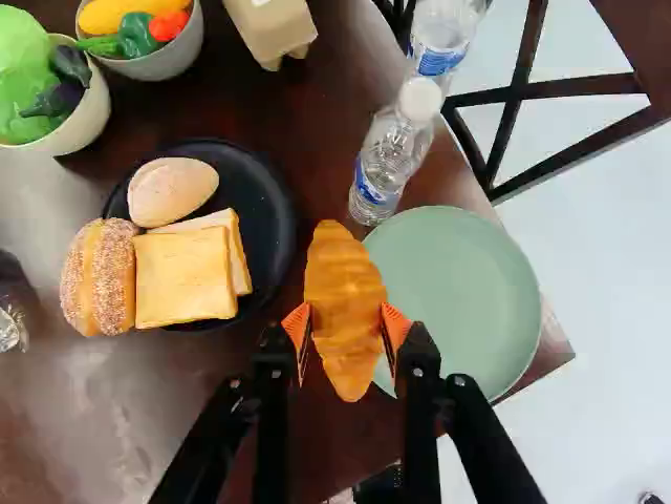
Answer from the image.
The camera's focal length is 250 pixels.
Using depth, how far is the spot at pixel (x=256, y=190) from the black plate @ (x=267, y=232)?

6.0 centimeters

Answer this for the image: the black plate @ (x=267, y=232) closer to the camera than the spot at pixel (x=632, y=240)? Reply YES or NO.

YES

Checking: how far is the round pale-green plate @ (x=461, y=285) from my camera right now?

33.2 centimeters

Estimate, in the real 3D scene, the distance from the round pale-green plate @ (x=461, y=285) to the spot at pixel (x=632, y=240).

140.5 centimeters

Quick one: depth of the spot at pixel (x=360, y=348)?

16.5 centimeters

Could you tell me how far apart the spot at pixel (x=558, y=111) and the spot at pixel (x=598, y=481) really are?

165.3 centimeters

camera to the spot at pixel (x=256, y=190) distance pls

33.9 centimeters

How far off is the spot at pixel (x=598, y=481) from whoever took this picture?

97.5 centimeters

